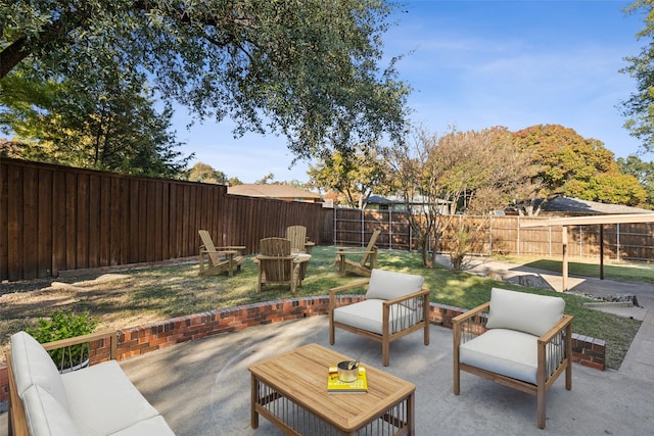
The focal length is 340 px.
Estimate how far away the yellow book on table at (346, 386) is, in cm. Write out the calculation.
Edges: (327, 379), (367, 379)
Physical size ≈ 25.5 cm
Size in pixels = 367 - 327 = 40 px
Distance from the camera = focal length · physical size / size in pixels = 340 · 25.5 / 40 = 216.8 cm
